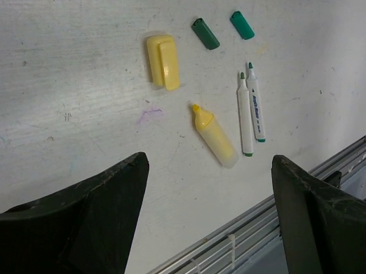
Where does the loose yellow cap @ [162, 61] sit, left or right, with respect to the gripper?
Should be left.

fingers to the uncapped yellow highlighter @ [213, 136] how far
15 cm away.

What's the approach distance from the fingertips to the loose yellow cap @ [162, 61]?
10 cm more.

